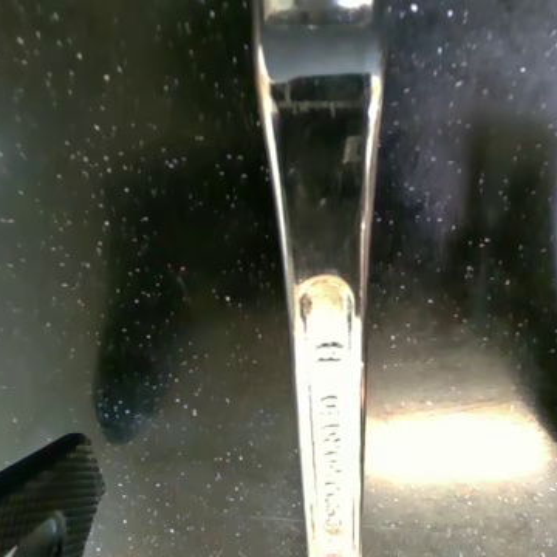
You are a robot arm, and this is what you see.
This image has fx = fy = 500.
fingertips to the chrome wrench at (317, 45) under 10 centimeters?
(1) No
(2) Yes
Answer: 2
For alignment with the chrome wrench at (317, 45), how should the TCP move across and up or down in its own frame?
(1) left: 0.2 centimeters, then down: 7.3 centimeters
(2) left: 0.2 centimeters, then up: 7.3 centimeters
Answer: 2
